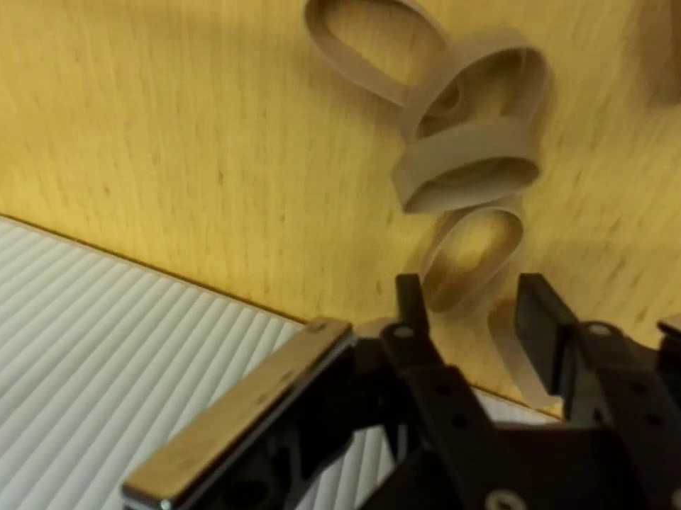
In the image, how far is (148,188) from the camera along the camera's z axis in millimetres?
210

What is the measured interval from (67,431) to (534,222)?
6.49 inches

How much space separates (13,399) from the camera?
6.64 inches

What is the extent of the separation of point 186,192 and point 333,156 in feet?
0.205

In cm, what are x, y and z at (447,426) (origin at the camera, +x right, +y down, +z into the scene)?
(1.8, 2.9, 8.6)

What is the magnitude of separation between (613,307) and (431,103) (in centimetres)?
10.9

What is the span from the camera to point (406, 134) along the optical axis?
0.163 metres

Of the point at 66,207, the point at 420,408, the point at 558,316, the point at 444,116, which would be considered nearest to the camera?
the point at 420,408

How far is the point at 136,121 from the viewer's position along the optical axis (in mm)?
194

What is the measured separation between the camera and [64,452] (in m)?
0.160

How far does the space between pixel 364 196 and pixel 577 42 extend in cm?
8.4

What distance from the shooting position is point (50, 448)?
0.525 feet

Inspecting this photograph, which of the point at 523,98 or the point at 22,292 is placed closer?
the point at 523,98

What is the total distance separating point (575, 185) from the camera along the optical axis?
0.168m

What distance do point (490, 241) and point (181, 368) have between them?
0.122 metres

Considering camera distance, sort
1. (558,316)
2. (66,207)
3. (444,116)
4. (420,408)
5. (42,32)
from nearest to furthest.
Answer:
(420,408) < (558,316) < (444,116) < (42,32) < (66,207)

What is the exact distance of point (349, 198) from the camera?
0.191 m

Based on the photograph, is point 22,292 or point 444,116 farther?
point 22,292

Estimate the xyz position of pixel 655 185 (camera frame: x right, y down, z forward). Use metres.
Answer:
(0.103, -0.023, 0.162)

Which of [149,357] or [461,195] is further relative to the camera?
[149,357]

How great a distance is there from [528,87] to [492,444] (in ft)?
0.371

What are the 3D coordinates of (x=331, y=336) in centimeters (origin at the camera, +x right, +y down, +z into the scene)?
(-0.2, 2.0, 12.7)

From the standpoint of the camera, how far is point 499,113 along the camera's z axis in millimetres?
161
